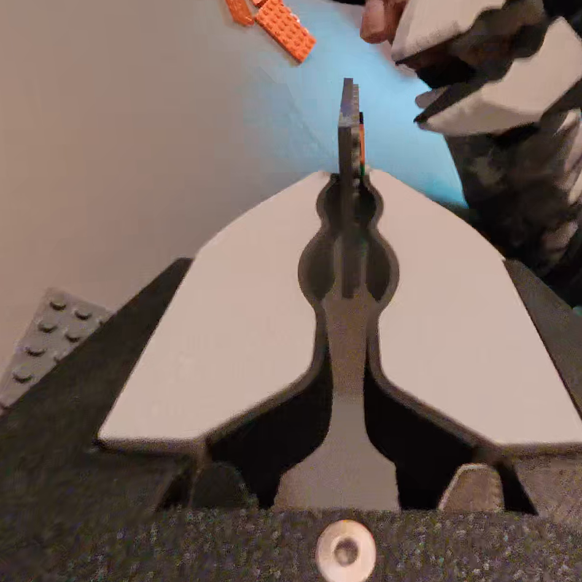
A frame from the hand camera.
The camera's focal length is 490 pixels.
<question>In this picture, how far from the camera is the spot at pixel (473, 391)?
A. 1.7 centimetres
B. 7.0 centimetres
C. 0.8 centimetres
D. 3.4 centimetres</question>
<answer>B</answer>
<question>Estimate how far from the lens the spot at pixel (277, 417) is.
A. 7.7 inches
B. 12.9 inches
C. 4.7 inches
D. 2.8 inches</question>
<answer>D</answer>
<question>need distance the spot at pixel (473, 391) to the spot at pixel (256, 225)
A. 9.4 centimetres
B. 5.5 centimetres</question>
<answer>B</answer>
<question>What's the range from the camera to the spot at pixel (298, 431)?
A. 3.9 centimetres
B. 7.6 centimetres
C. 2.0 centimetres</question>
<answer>B</answer>
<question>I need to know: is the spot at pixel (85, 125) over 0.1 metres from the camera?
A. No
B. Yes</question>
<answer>B</answer>
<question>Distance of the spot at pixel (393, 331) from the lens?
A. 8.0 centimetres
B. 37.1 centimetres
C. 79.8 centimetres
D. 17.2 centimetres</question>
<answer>A</answer>
